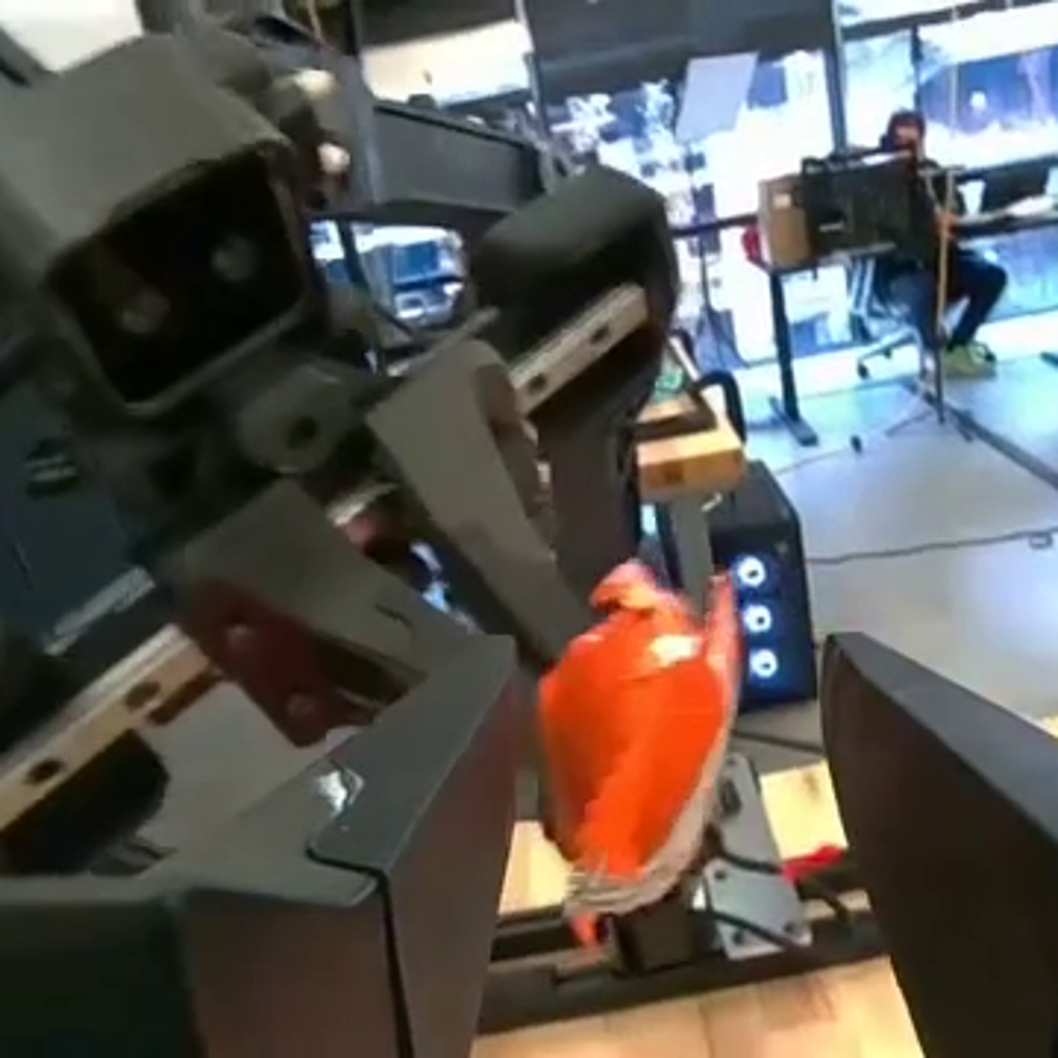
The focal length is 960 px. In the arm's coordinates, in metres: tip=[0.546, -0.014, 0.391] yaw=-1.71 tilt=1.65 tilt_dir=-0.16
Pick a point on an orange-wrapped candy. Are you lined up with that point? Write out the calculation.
Orange-wrapped candy: pixel (639, 703)
Where the gripper would land if it went straight down: (694, 685)
Offset right in the picture ≈ -0.007 m
Offset up in the picture ≈ -0.003 m
Picture right, in the arm's axes = (cos(yaw), sin(yaw)) = (cos(-1.71), sin(-1.71)) = (-0.139, -0.990)
Picture up, in the arm's axes = (-sin(yaw), cos(yaw)) = (0.990, -0.139)
Move = offset right × picture right + offset up × picture up = -0.007 × (-0.139, -0.990) + (-0.003) × (0.990, -0.139) = (-0.002, 0.007) m
New position = tip + move = (0.546, -0.014) + (-0.002, 0.007) = (0.544, -0.007) m
Distance to move = √((-0.002)² + 0.007²) = 0.007 m
Lined up (within 0.02 m)? 0.007 < 0.02, so yes
